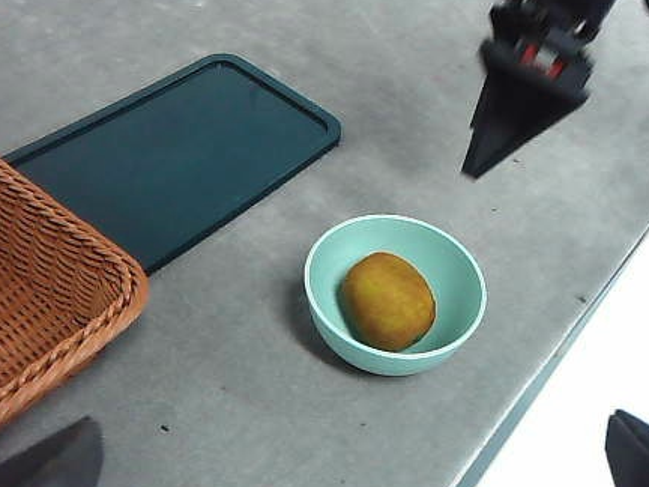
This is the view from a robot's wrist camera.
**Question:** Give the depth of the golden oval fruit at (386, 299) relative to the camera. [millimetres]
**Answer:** 444

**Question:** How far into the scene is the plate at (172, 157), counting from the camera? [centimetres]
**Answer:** 57

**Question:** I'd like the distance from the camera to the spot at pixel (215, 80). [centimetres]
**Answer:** 65

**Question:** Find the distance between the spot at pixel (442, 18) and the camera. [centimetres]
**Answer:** 78

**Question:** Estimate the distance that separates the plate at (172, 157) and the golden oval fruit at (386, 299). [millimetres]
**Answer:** 238

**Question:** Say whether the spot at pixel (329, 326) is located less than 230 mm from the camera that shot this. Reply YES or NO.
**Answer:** NO.

